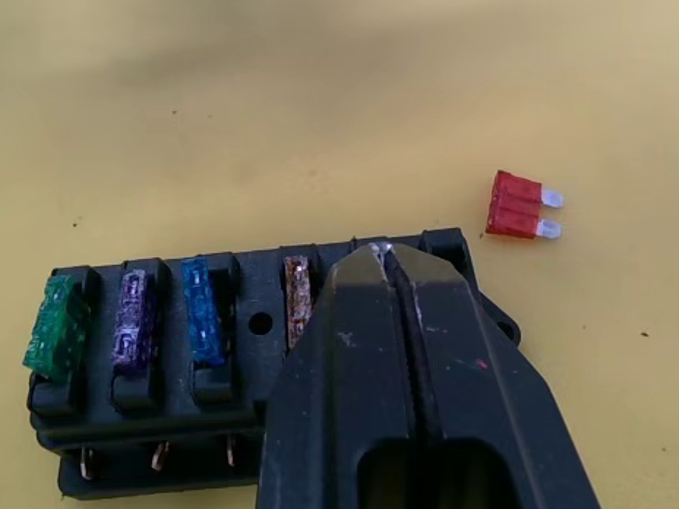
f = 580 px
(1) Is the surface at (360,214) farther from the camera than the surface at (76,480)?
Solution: yes
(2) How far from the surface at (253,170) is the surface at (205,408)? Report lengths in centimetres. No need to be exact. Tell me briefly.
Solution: Around 8 centimeters.
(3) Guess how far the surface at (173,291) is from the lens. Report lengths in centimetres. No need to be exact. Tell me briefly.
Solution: Somewhere near 13 centimeters.
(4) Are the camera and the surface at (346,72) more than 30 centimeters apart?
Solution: no
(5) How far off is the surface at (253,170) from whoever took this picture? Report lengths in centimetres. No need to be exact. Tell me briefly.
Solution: Around 18 centimeters.
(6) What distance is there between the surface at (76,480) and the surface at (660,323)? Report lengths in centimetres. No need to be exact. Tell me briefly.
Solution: Roughly 14 centimeters.
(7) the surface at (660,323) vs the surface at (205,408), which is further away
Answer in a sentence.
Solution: It's the surface at (660,323).
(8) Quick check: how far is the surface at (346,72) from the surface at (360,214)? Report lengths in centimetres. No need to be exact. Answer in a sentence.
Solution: I'd say 6 centimeters.
